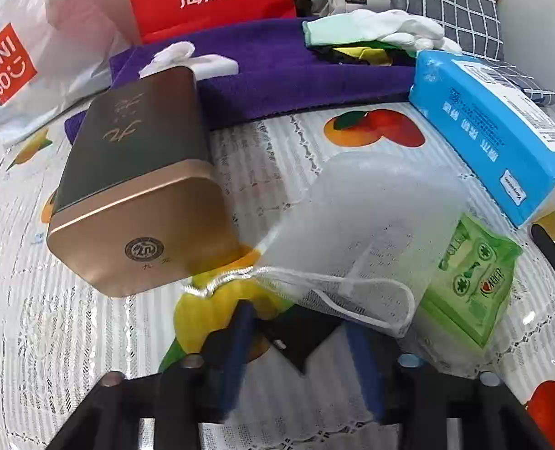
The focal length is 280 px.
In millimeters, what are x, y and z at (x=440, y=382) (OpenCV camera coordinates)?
(44, 44, 58)

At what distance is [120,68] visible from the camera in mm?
268

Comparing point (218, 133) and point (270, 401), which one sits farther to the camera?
point (218, 133)

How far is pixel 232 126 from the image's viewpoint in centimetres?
20.9

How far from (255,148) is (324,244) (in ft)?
0.295

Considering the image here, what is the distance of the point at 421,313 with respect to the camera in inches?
3.56

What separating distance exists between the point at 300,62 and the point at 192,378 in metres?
0.304

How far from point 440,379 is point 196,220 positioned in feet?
0.335

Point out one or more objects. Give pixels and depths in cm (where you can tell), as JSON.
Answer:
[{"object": "white mesh drawstring pouch", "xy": [368, 231]}, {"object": "green tissue pack", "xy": [473, 285], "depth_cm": 9.5}, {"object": "purple towel", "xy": [285, 72], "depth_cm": 18.6}, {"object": "Miniso bag", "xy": [13, 57]}]

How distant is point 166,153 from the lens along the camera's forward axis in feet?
0.326

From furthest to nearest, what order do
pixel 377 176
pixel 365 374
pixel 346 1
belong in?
1. pixel 346 1
2. pixel 377 176
3. pixel 365 374

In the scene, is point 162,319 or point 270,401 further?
point 162,319

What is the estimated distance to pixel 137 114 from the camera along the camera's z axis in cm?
12.0

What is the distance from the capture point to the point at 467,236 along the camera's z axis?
4.47 inches

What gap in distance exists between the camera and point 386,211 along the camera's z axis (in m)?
0.154

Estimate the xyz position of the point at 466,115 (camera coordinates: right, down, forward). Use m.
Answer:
(0.135, -0.082, 0.158)

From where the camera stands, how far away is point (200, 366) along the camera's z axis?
73mm

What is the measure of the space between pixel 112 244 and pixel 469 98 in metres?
0.228
